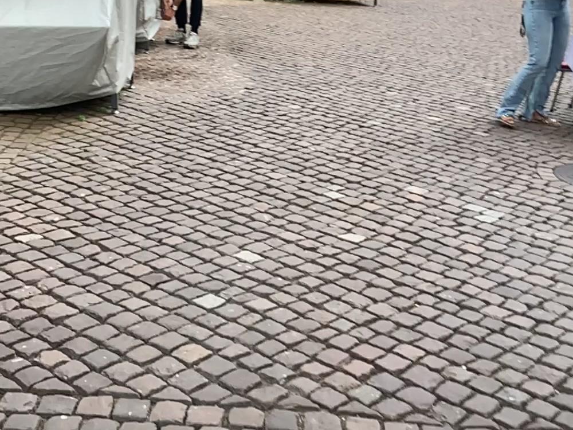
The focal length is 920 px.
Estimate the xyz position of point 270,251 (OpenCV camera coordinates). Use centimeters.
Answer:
(-7, 16, 387)

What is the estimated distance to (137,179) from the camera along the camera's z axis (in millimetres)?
4712

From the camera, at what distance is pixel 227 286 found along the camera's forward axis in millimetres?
3494

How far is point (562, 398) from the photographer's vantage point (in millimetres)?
2884

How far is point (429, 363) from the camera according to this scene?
3.02 metres

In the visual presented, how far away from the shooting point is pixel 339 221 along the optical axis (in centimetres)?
432

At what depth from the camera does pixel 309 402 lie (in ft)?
8.95

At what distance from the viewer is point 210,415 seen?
261cm

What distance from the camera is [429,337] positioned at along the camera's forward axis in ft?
10.5

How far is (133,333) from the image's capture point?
10.1 feet
